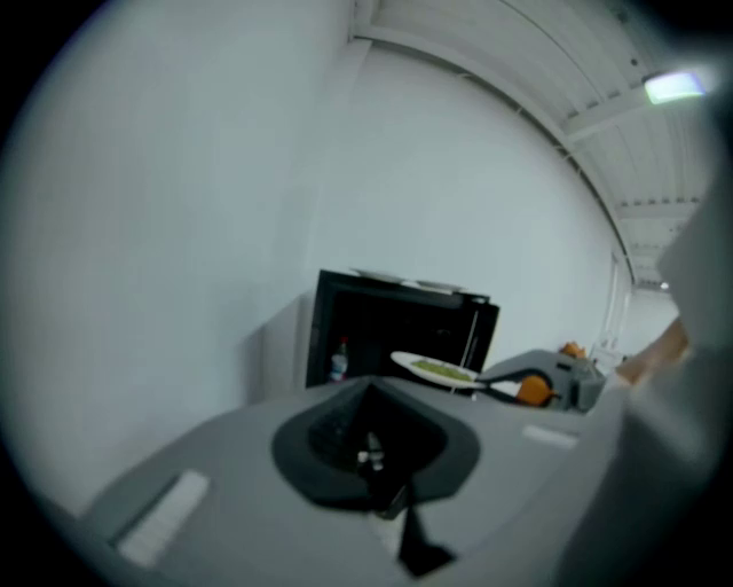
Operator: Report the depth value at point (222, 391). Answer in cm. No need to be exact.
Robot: It's roughly 40 centimetres from the lens.
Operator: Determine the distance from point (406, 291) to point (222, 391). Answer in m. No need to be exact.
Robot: Just about 0.61 metres.
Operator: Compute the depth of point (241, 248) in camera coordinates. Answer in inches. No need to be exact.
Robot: It's about 17 inches away.
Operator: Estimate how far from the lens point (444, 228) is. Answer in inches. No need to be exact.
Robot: I'd estimate 30 inches.
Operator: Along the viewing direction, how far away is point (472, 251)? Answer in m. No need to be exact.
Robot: The camera is 0.80 metres from point (472, 251).
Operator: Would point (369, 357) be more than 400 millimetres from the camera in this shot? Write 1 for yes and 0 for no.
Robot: 1
